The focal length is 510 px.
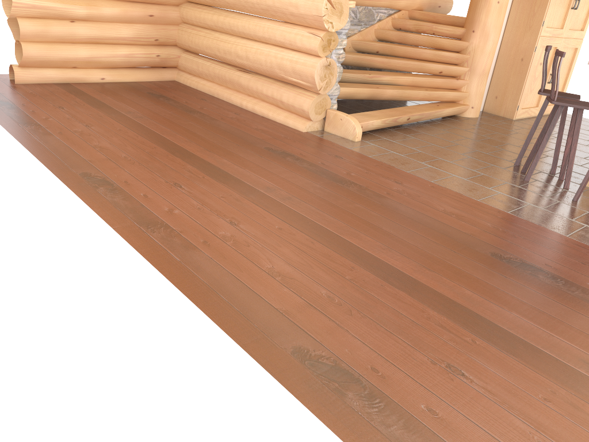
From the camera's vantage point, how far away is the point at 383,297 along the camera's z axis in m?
3.01

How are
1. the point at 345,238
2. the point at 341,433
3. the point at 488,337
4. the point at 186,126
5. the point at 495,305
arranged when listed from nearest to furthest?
the point at 341,433 → the point at 488,337 → the point at 495,305 → the point at 345,238 → the point at 186,126

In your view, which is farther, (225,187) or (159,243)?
(225,187)

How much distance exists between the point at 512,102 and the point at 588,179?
3.91 metres

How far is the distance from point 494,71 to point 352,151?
14.1 ft

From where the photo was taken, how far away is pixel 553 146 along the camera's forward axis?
705 centimetres

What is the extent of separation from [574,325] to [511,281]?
0.49 meters

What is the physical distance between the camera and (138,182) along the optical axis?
416 cm

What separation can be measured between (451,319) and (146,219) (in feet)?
6.95

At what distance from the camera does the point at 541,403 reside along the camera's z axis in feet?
7.70

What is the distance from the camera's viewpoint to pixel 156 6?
7539 mm

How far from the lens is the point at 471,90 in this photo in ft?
26.5

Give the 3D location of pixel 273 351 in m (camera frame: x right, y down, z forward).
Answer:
(-0.10, 0.63, 2.45)

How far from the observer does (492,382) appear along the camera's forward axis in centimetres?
244

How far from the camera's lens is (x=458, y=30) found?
792 centimetres

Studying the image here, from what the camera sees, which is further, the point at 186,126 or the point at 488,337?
the point at 186,126

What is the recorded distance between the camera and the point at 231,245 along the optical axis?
3.37 m

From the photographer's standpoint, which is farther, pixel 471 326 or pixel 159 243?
pixel 159 243

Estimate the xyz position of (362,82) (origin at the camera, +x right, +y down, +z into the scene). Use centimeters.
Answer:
(98, -200, 736)

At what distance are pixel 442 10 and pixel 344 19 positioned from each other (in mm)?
4005

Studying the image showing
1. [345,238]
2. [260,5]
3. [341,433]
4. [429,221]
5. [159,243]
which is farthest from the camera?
[260,5]

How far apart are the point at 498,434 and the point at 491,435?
0.12ft

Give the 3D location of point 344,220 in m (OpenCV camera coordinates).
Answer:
(0.39, 0.00, 3.95)
